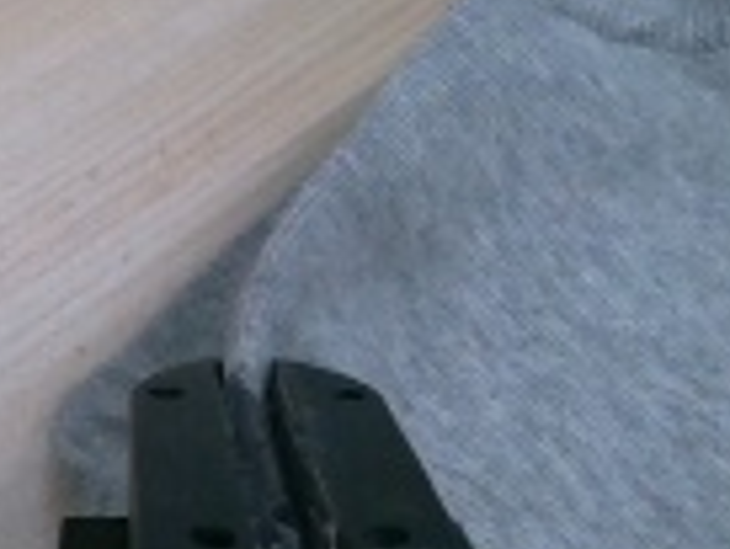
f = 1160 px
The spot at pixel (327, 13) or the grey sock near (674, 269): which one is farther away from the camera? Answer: The spot at pixel (327, 13)
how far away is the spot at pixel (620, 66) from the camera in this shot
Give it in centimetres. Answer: Roughly 17.7 centimetres
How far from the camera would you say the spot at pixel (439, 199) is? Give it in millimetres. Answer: Roughly 146 millimetres
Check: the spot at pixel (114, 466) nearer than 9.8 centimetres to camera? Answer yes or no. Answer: No
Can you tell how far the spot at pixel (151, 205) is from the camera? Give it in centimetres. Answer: Roughly 16.2 centimetres
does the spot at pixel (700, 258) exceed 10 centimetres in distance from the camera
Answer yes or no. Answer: Yes
